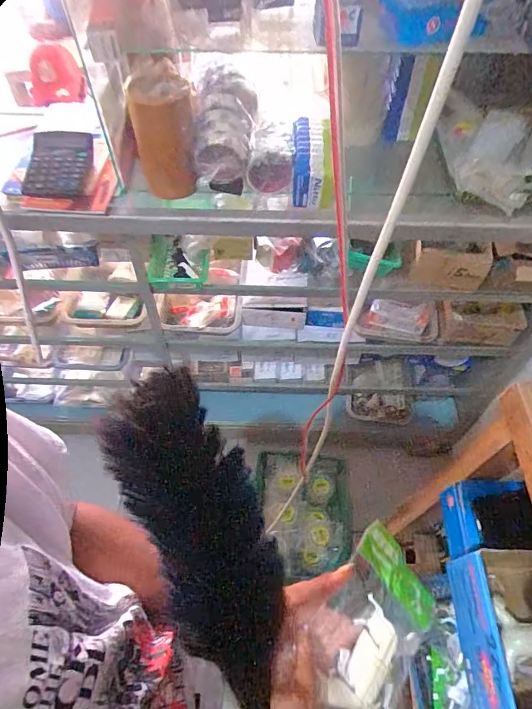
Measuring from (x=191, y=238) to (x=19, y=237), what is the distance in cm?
38.5

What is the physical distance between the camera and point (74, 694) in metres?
0.29

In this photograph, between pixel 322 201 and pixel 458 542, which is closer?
pixel 458 542

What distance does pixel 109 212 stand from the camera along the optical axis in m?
0.85

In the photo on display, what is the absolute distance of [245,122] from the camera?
2.525 ft

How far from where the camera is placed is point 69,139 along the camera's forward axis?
86.0cm

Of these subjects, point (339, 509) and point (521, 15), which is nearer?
point (521, 15)

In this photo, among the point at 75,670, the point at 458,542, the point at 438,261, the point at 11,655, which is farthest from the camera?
the point at 438,261

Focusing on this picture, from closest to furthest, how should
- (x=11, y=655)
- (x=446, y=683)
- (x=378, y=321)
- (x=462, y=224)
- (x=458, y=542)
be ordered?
(x=11, y=655), (x=458, y=542), (x=446, y=683), (x=462, y=224), (x=378, y=321)

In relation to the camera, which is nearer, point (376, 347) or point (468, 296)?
point (468, 296)

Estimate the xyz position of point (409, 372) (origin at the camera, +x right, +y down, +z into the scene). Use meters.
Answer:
(0.487, 0.060, 1.501)

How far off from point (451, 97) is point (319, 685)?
1.06m

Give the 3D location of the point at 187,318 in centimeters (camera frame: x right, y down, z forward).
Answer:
(-21.6, -9.8, 121.7)

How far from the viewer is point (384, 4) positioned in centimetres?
69.2

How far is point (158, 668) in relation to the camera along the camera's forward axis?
390 millimetres

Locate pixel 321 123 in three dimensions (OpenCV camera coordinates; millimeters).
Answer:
(119, -500, 956)

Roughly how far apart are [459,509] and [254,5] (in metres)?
0.81

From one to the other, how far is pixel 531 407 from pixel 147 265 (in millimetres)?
845

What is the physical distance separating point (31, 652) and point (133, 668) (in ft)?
0.46

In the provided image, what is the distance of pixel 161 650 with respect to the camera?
0.41 metres

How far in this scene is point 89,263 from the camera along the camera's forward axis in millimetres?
1049

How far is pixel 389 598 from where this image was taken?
0.44 meters

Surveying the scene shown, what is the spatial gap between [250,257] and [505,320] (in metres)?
0.70
